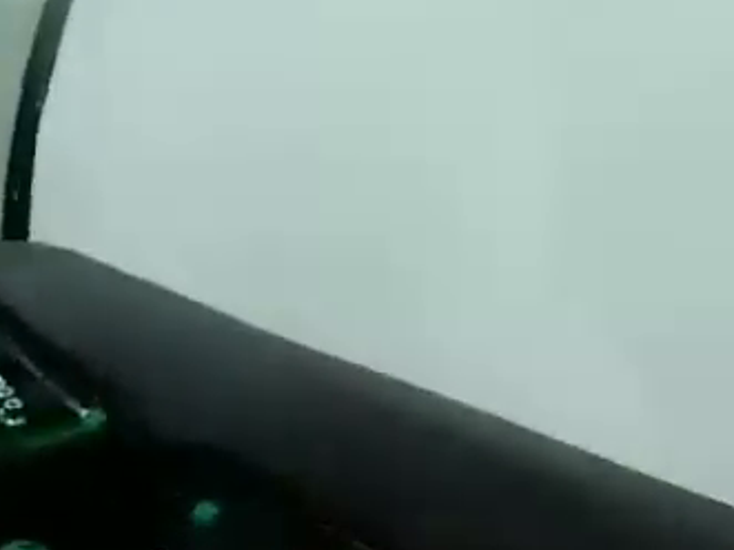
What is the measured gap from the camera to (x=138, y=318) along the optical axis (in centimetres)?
36.8

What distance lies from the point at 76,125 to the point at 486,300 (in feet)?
2.21

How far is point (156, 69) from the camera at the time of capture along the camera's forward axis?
1.735 ft

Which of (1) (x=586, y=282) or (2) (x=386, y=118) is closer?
(1) (x=586, y=282)

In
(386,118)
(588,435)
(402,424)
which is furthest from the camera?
(386,118)

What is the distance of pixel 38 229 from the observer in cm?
70.1

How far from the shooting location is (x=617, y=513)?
209mm

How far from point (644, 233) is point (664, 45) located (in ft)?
0.51

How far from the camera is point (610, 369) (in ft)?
1.04

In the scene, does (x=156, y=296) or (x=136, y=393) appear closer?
(x=136, y=393)

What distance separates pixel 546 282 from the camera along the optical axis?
339 mm

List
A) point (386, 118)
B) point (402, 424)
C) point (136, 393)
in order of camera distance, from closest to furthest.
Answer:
1. point (136, 393)
2. point (402, 424)
3. point (386, 118)

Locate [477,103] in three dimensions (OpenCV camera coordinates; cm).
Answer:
(8.8, -14.2, 35.5)

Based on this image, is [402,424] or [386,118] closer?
[402,424]

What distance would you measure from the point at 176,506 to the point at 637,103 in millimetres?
380

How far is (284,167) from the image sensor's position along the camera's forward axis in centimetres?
44.3

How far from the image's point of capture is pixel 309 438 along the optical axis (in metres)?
0.22

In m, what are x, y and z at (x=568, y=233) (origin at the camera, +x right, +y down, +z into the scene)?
(0.150, -0.036, 0.329)

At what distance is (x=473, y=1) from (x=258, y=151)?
25.2cm

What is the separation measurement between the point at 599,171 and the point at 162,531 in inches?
13.64

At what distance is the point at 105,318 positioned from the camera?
0.34 meters

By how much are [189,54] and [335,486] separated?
0.53 meters

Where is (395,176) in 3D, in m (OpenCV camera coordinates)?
(0.024, -0.084, 0.392)
